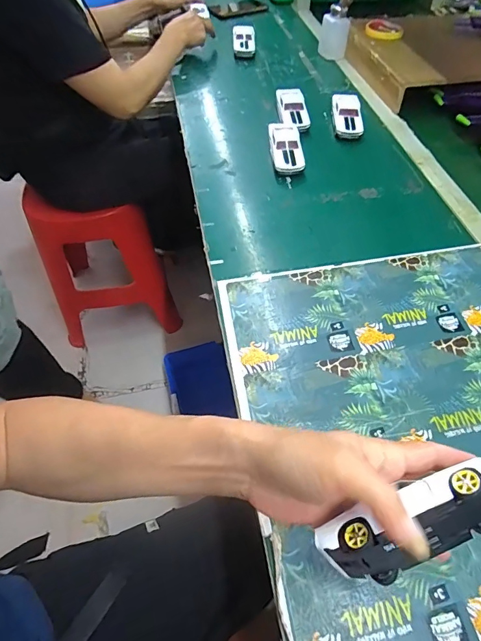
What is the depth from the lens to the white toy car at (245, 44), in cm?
95.2
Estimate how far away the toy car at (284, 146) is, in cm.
70.4
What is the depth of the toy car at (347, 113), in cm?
75.6
